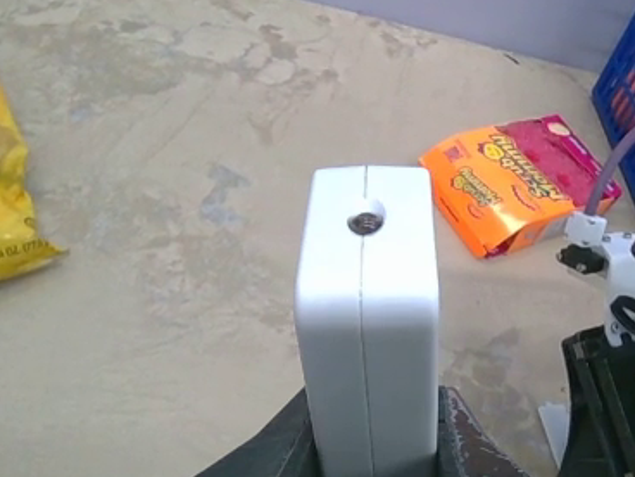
The spot at pixel column 499, row 64 sits deeper in the scene than the spot at pixel column 516, row 265, by 174 millimetres.
The spot at pixel column 175, row 54 sits deeper in the scene than the spot at pixel column 563, row 462, by 166 millimetres.
The distance between the camera and the spot at pixel column 26, row 64 comes out to 536 millimetres.
Of the spot at pixel column 4, row 387 and the spot at pixel column 142, row 230, nearest the camera position is the spot at pixel column 4, row 387.
